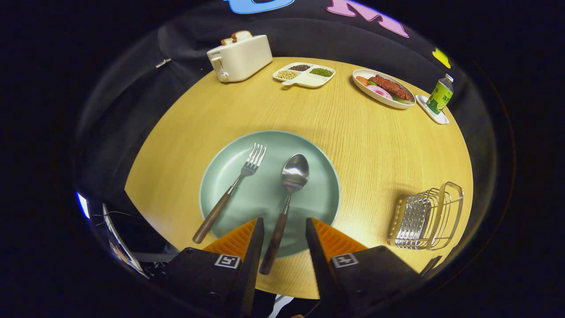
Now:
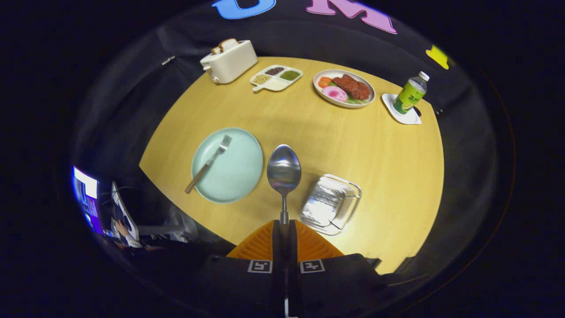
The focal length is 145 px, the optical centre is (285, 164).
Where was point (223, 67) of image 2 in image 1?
[237, 58]
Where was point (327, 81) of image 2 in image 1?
[365, 81]
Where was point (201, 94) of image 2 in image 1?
[204, 96]
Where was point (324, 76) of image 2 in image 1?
[358, 75]
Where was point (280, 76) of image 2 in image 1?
[311, 72]
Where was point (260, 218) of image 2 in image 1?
hidden
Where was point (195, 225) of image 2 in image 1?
hidden
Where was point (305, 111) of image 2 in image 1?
[358, 110]
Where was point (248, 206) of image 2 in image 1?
hidden
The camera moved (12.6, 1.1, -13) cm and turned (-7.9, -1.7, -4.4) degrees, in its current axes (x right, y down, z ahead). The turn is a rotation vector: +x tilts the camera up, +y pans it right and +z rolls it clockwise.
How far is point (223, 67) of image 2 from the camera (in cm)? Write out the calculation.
In image 1: (237, 58)
Lens distortion: too large to triangulate
Depth ≈ 36.8 cm
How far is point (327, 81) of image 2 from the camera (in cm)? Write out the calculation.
In image 1: (365, 81)
Lens distortion: too large to triangulate
Depth ≈ 39.1 cm
